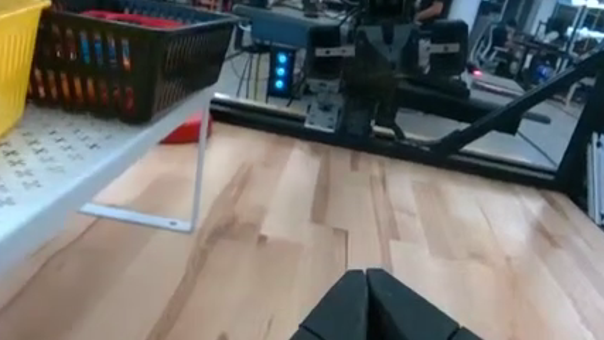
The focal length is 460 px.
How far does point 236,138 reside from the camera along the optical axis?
2.304 feet

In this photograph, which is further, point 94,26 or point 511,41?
point 511,41

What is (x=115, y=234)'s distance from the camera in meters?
0.405

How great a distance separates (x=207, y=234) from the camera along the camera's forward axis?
432mm

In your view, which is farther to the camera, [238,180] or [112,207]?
[238,180]

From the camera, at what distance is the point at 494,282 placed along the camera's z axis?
43.7 centimetres

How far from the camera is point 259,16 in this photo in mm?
1226

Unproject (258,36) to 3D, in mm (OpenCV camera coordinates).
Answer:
(-114, -351, 1248)

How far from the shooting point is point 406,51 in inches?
20.90

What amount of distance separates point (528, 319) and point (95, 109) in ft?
1.234

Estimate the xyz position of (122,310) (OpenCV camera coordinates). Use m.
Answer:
(-0.125, 0.098, 0.317)

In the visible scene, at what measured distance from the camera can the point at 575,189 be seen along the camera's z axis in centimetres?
72.9

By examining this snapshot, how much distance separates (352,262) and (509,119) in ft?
1.407

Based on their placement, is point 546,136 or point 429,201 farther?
point 546,136

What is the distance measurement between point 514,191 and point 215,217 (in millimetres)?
485

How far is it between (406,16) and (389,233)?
258 mm

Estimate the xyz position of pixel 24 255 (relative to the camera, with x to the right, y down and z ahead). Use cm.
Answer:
(-9.4, 2.9, 15.8)

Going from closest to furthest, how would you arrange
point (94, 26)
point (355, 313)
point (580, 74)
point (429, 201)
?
point (355, 313) → point (94, 26) → point (429, 201) → point (580, 74)

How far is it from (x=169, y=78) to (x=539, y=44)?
358.7 cm

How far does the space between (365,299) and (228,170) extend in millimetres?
511

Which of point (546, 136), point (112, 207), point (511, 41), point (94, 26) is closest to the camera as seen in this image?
point (94, 26)

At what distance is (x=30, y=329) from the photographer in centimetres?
28.8

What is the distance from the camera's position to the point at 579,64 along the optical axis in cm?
70.7
